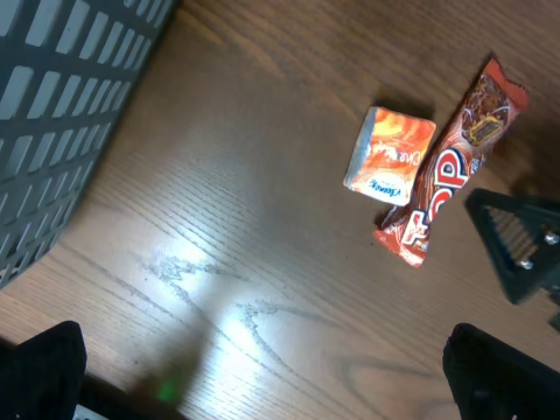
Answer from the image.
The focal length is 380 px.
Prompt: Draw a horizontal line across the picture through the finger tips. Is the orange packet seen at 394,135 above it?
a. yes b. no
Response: a

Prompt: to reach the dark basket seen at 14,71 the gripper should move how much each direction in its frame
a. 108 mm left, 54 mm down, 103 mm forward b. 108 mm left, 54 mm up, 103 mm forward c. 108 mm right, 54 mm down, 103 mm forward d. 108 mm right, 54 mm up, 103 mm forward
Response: b

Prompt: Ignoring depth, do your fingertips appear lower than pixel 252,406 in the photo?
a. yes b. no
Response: b

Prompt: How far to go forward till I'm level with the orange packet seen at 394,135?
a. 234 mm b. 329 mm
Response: a

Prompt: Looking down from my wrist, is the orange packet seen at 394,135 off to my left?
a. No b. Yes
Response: a

